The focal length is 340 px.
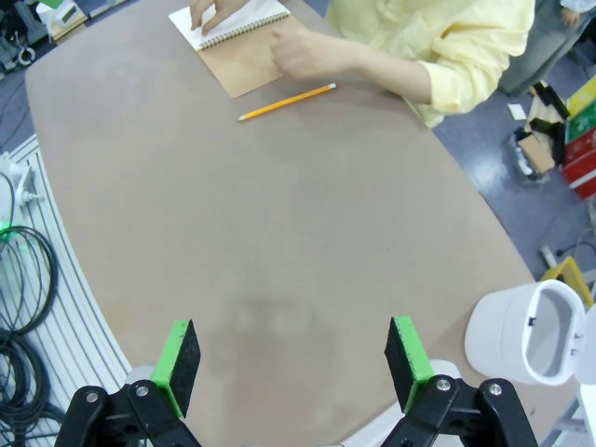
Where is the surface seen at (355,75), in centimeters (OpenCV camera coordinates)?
(10.2, -27.9, 55.5)

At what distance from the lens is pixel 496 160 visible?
1.643m

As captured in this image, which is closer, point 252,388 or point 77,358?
point 252,388

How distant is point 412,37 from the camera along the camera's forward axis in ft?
1.702

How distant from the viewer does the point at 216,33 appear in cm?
54.7

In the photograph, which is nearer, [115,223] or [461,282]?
[115,223]

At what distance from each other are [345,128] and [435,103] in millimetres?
160

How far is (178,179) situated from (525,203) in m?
1.837

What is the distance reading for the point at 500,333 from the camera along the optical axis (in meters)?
0.363

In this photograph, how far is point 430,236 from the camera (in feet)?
1.599

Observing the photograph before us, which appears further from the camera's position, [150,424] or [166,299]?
[166,299]

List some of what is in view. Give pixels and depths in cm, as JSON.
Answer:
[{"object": "yellow pencil", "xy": [287, 101], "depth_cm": 51.6}, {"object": "white round bin", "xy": [527, 331], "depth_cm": 32.6}, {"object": "spiral notebook", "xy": [250, 66], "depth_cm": 53.6}]

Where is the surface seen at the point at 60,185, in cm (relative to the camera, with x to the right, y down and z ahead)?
(-38.0, -7.4, 44.6)

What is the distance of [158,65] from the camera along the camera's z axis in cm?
52.2

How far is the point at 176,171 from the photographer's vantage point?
0.472m

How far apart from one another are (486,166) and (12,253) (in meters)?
1.999

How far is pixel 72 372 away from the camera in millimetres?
495

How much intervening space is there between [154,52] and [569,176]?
230.9cm
